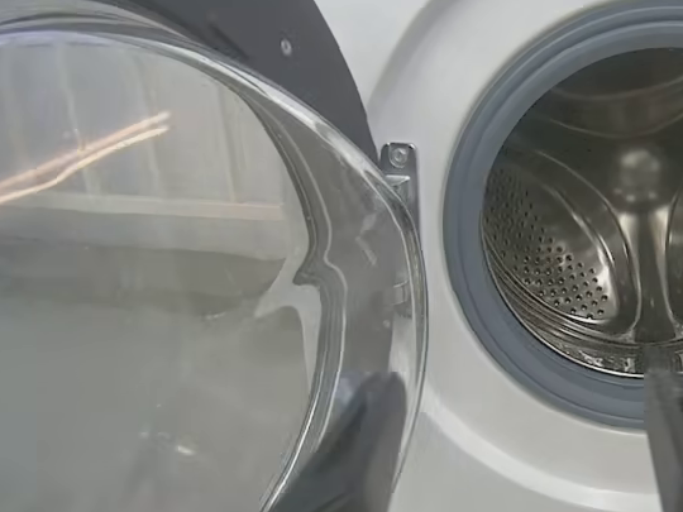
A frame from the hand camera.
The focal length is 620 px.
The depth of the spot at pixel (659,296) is 81.1 cm.
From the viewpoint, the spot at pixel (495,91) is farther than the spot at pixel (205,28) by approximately 13.4 cm.
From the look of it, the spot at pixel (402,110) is 50.6 cm from the camera.
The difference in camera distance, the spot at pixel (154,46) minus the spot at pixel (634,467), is -21.0 cm.
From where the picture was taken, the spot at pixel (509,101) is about 46.8 cm away.
